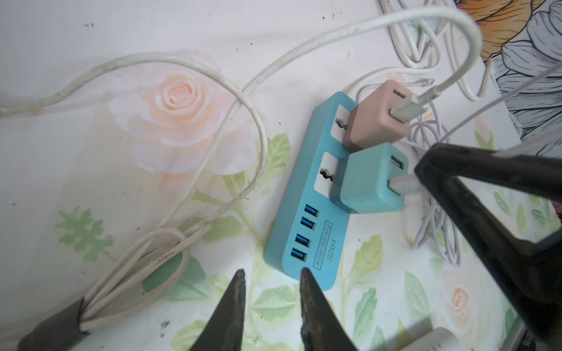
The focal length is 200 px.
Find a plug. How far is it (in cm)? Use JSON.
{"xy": [373, 128], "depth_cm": 14.7}
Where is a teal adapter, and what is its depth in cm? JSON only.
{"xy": [377, 163], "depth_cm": 13.2}
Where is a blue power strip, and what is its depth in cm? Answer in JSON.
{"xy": [305, 243], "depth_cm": 14.8}
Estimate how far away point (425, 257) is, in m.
0.230
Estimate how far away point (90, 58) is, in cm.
14.6
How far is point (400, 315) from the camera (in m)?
0.201
